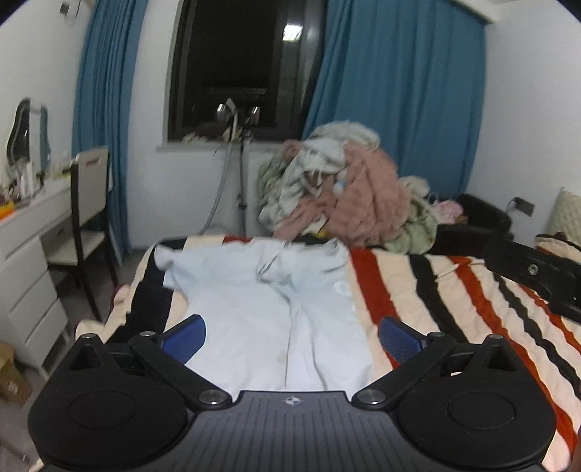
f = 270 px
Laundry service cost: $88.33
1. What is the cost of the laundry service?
$88.33
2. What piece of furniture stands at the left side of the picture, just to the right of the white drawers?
It is a chair with a tall back.
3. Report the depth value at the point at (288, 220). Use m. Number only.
1.43
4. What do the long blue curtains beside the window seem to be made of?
Fabric
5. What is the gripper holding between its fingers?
Nothing
